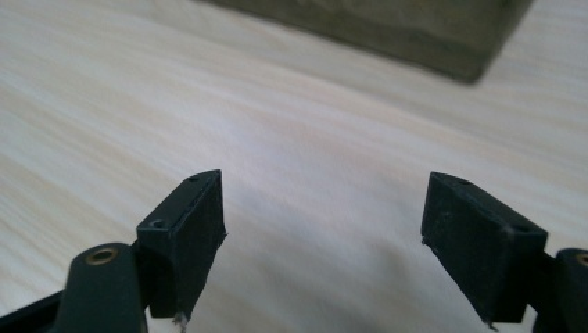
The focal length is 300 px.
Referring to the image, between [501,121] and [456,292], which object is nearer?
[456,292]

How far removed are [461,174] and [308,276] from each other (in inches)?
3.27

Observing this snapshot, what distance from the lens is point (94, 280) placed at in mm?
54

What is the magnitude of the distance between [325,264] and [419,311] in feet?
0.121

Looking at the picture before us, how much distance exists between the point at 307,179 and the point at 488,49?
0.108 metres

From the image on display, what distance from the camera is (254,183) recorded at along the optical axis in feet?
0.446

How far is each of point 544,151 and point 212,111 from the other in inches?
6.43

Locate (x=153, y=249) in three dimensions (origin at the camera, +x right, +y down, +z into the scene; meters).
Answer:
(-0.029, 0.017, 0.063)

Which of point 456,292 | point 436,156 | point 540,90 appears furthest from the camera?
point 540,90

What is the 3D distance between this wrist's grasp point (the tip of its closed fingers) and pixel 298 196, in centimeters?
2.2

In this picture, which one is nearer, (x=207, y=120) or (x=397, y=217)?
(x=397, y=217)

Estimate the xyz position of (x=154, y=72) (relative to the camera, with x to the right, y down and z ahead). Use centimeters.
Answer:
(-8.1, -5.5, 17.6)

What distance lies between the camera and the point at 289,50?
0.602 feet

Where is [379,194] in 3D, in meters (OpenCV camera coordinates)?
(0.037, 0.013, 0.132)

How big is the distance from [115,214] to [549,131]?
0.680 feet

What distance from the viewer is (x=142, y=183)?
0.450 ft

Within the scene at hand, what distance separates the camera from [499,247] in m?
0.064

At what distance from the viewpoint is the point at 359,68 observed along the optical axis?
17.4 centimetres

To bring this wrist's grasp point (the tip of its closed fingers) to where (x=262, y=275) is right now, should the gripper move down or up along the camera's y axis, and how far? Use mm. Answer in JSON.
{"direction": "down", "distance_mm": 35}

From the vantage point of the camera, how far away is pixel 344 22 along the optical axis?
171 millimetres

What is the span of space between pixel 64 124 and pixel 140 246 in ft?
0.442

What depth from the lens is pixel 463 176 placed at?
13.5 cm

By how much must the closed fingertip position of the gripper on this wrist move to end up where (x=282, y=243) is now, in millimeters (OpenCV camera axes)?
(-13, 25, 9)

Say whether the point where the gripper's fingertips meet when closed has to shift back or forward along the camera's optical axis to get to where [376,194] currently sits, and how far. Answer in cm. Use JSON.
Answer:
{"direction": "forward", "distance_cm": 1.9}

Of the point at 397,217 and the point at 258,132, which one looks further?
the point at 258,132

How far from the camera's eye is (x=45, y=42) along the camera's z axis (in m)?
0.194

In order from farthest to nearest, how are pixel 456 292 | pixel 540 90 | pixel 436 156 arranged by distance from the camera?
pixel 540 90
pixel 436 156
pixel 456 292
